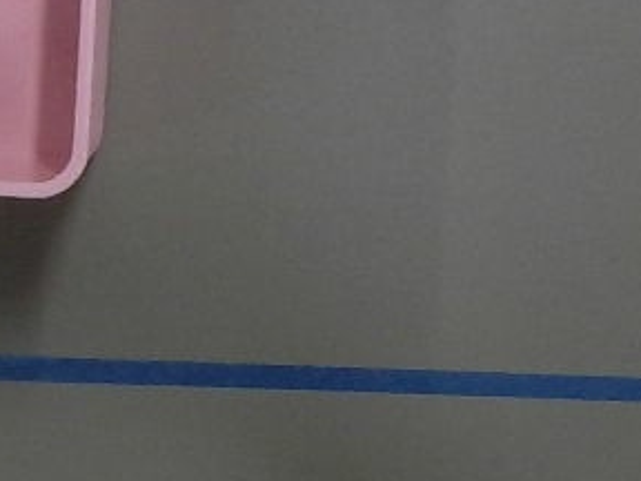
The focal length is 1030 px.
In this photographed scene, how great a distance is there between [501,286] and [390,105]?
0.085 m

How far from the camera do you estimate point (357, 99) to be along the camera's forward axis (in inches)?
15.91

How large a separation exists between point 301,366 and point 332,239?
51 mm

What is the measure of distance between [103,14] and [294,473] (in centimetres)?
19.1

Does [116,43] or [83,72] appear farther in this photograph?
[116,43]

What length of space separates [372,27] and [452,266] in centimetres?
10.0

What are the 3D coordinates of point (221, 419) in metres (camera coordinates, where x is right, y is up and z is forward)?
(-0.039, -0.070, 0.410)

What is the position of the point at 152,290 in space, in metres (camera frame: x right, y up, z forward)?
(-0.065, -0.019, 0.404)

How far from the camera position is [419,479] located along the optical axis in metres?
0.418

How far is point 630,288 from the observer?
419 millimetres

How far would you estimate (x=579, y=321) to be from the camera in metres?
0.418

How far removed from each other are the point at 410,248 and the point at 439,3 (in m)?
0.098

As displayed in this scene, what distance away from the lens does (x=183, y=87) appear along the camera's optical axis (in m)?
0.398

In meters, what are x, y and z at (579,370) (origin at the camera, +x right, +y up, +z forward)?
(0.105, -0.053, 0.420)

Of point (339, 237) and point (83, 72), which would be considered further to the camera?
point (339, 237)

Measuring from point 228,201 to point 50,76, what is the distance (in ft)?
0.273

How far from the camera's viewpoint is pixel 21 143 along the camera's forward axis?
39.5 centimetres

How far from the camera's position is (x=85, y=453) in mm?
406

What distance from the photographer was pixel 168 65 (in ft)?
1.303

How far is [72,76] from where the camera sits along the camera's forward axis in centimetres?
39.4

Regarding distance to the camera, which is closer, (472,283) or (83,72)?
(83,72)
